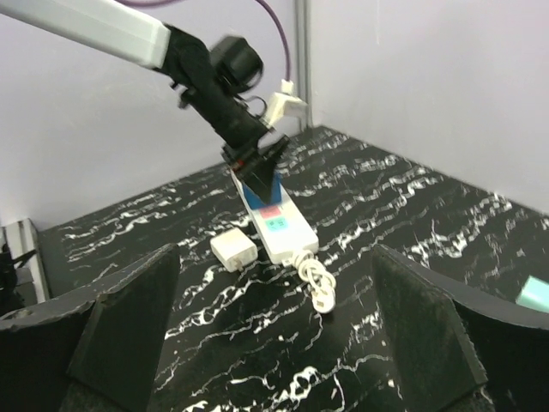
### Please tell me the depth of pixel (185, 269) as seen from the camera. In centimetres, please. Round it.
Approximately 53 centimetres.

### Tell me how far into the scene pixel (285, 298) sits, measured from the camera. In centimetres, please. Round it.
Its depth is about 47 centimetres.

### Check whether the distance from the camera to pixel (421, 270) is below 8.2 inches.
yep

